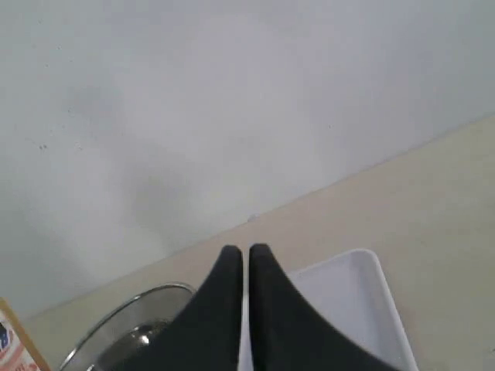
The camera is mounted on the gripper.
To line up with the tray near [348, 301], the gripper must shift right.
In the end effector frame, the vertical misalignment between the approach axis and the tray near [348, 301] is twenty-two centimetres down.
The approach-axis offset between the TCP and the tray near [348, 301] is twenty-six centimetres.
